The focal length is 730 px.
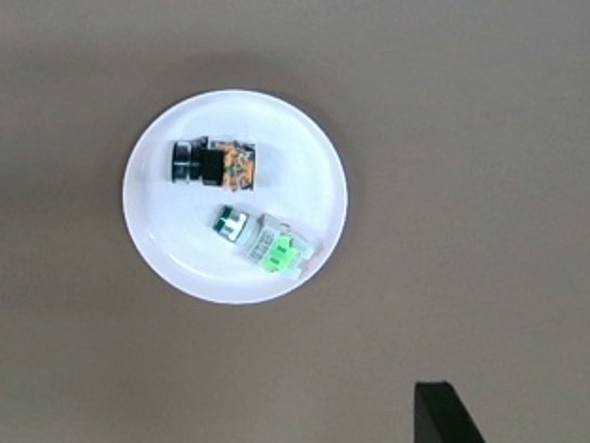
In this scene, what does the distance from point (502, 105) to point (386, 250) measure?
154 mm

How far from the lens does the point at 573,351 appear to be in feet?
2.214

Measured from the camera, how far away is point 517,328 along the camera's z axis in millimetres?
665

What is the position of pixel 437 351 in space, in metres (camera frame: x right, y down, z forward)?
(0.124, 0.112, 0.671)

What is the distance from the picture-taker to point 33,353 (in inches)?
26.06

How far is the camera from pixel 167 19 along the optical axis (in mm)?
563

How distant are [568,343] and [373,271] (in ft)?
0.606

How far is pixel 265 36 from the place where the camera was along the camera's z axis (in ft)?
1.870

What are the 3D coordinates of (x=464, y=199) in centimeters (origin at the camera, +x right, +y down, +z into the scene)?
(14.0, -1.9, 62.3)

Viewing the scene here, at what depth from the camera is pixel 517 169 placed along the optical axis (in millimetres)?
615

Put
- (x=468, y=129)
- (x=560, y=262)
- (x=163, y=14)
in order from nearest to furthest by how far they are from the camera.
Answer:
(x=163, y=14), (x=468, y=129), (x=560, y=262)

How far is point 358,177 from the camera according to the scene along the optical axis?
0.613 m

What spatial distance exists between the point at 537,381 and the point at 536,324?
56 millimetres

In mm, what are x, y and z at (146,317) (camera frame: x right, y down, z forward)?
(-132, 83, 653)

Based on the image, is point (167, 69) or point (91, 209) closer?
point (167, 69)

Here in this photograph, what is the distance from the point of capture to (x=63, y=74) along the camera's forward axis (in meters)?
0.576

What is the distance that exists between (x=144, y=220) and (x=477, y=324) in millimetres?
302

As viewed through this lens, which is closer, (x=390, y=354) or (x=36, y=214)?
(x=36, y=214)

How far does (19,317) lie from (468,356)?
1.306ft

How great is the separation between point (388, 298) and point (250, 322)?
4.80 inches

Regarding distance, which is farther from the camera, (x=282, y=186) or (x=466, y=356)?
(x=466, y=356)

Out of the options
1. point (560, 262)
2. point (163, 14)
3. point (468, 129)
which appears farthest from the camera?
point (560, 262)

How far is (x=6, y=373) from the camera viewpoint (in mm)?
668
